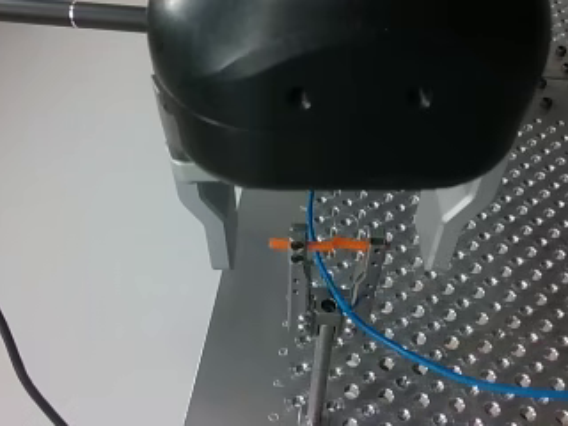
estimated depth of the spot at (x=16, y=36) (cm) = 60.1
Euclidean the spot at (x=16, y=36)–the spot at (x=87, y=139) (cm) = 20.7
more remote of the spot at (x=32, y=233) and the spot at (x=112, y=380) = spot at (x=32, y=233)
distance camera to the spot at (x=52, y=155) (cm) = 46.9
closer to camera (the spot at (x=15, y=91) vs the spot at (x=208, y=354)) = spot at (x=208, y=354)
distance camera to the spot at (x=87, y=139) (cm) = 48.7
